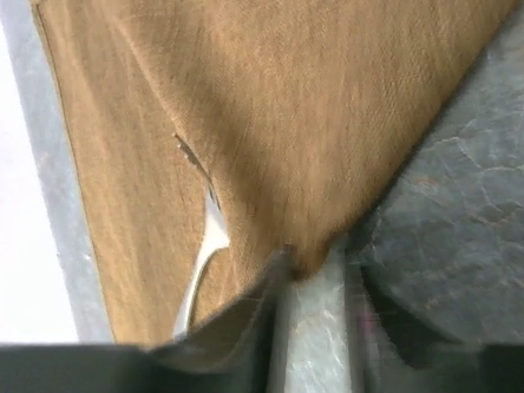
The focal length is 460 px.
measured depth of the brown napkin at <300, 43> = 143 millimeters.
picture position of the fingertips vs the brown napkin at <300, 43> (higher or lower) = Lower.
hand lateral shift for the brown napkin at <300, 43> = 5 millimeters left.
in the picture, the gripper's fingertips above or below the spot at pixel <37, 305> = Above.
